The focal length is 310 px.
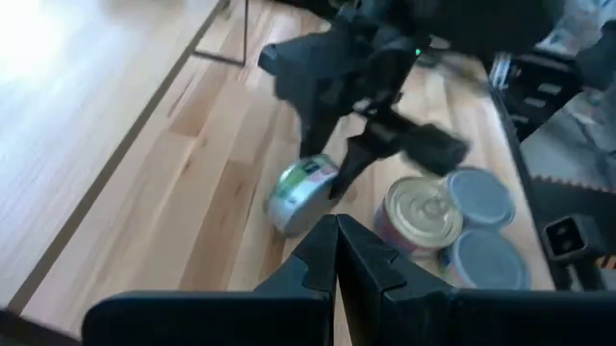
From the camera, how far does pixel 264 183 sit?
14.54 inches

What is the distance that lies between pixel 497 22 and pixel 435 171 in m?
0.09

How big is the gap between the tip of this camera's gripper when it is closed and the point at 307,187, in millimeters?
152

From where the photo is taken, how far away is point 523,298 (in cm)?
3.5

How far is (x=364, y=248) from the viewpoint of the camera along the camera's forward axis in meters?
0.08

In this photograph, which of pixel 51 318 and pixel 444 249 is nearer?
pixel 51 318

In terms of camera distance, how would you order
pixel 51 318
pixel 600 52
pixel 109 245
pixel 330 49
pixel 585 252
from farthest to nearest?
pixel 600 52, pixel 585 252, pixel 109 245, pixel 51 318, pixel 330 49

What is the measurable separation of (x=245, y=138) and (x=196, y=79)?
13.0cm

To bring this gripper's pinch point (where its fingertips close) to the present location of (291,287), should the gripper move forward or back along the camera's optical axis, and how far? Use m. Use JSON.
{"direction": "back", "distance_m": 0.050}

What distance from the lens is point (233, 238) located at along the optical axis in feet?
1.06

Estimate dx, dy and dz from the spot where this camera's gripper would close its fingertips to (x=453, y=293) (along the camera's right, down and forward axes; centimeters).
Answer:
(0.7, -0.5, -7.3)

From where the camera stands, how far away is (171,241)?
0.31m

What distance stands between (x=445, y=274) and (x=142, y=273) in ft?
1.01

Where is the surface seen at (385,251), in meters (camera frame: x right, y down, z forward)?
(0.018, 0.018, 0.075)

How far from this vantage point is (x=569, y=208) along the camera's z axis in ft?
5.28

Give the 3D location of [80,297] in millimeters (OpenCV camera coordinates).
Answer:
(-199, 106, 267)

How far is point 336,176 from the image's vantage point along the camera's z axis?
27.0 cm

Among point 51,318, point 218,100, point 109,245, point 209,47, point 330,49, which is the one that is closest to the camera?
point 330,49

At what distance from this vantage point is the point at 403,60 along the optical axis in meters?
0.21

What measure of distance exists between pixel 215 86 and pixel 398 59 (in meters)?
0.31

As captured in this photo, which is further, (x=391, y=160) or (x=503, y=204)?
(x=391, y=160)

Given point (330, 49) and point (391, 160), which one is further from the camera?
point (391, 160)

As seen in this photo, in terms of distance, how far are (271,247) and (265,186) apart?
7.5 cm

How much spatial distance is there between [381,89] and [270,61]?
3.68 inches

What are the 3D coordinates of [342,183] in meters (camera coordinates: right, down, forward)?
(0.028, 0.006, 0.269)

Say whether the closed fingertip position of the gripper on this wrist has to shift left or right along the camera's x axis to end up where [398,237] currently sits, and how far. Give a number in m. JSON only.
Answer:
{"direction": "right", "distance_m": 0.082}

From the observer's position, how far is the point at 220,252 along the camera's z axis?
313 millimetres
